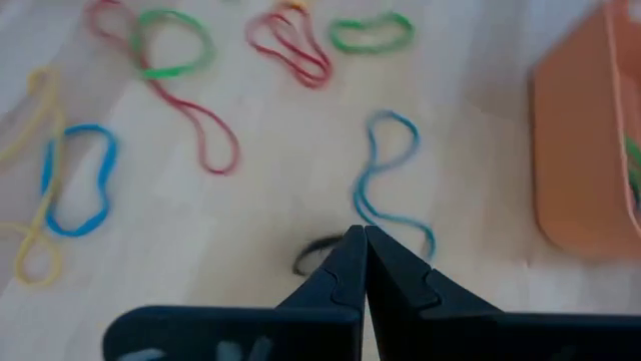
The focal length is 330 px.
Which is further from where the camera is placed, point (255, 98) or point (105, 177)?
point (255, 98)

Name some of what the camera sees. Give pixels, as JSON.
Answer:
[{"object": "small black rubber band", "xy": [315, 250]}, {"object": "twisted blue rubber band", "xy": [372, 166]}]

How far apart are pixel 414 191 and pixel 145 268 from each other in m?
0.190

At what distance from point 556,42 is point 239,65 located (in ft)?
0.985

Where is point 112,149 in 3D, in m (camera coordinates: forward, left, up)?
(0.209, 0.137, 0.022)

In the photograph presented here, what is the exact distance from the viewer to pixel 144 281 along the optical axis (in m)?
0.196

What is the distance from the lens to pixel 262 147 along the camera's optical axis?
230mm

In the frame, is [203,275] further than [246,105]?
No

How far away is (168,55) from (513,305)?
312 mm

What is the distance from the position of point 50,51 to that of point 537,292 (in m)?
0.389

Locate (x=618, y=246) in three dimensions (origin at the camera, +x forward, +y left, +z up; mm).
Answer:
(215, -197, -41)

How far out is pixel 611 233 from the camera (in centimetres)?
20.4

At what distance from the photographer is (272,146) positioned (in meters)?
0.231

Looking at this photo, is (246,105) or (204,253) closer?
(204,253)

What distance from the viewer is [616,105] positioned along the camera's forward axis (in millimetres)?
201

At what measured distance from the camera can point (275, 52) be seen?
247 mm

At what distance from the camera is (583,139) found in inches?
8.65

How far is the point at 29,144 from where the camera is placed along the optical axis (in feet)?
0.656
